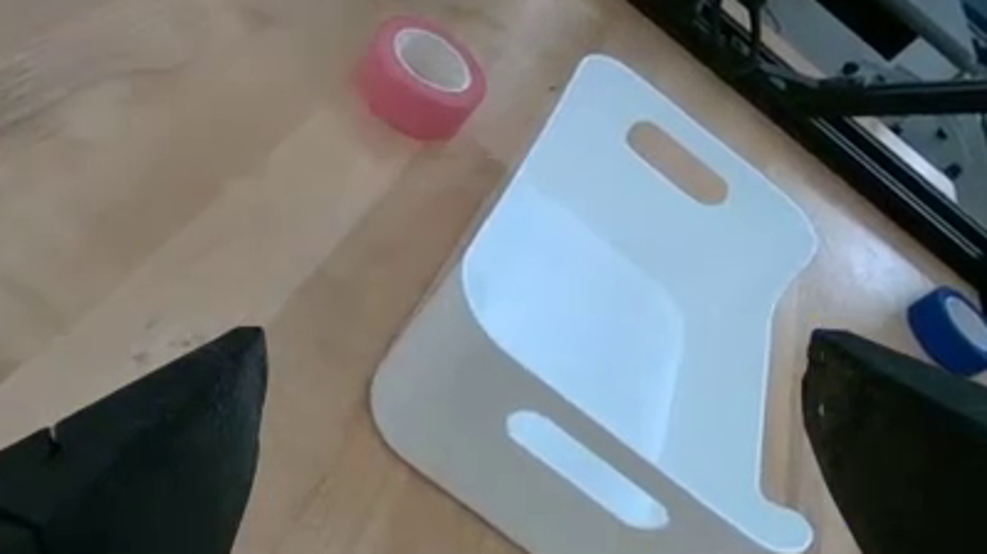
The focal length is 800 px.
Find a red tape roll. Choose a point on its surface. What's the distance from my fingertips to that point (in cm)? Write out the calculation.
Where the fingertips would meet: pixel (528, 353), depth ≈ 11.0 cm
Red tape roll: pixel (424, 77), depth ≈ 40.3 cm
Ahead = object depth − fingertip depth = 40.3 − 11.0 = 29.3 cm
Right of the fingertips ≈ -2.5 cm
Down from the fingertips ≈ -8.7 cm
Total distance = √(ahead² + right² + down²) = √(29.3² + (-2.5)² + (-8.7)²) = 30.7 cm
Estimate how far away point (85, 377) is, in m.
0.240
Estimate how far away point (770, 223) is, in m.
0.375
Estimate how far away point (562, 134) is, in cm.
38.5
